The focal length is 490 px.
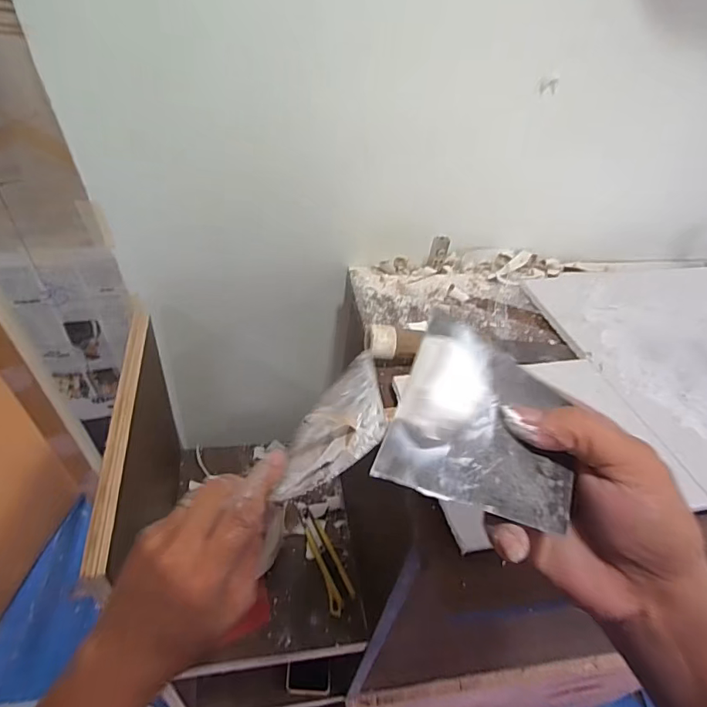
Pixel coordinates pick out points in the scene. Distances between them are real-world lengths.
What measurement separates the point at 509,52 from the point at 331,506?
0.657 meters

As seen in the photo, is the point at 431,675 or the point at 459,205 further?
the point at 431,675

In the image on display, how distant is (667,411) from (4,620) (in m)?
2.206

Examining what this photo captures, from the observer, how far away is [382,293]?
1.970 ft

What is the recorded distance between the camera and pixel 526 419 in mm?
251

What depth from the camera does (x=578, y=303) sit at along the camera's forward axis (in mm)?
609

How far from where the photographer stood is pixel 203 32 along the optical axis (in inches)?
18.83

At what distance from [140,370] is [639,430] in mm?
514

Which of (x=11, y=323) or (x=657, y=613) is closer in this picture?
(x=657, y=613)

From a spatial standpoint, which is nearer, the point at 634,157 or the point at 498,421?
the point at 498,421

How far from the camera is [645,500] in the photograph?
0.231m

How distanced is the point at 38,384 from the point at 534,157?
0.765 metres

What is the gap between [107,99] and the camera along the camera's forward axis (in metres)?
0.485

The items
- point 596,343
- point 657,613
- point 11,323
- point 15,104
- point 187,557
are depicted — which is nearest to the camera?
point 657,613

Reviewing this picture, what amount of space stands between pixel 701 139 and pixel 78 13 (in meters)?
0.731

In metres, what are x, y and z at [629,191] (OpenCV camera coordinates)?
(0.375, -0.221, 0.686)

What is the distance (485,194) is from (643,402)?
12.79 inches

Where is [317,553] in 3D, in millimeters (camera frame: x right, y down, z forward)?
(-54, 294, 733)

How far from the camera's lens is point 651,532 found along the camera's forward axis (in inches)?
9.11

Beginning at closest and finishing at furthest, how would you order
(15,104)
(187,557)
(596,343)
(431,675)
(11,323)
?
1. (187,557)
2. (15,104)
3. (596,343)
4. (11,323)
5. (431,675)

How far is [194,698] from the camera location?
2.837 feet

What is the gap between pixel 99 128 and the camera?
0.497 m

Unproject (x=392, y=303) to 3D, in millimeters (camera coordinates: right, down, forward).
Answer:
(46, -60, 593)
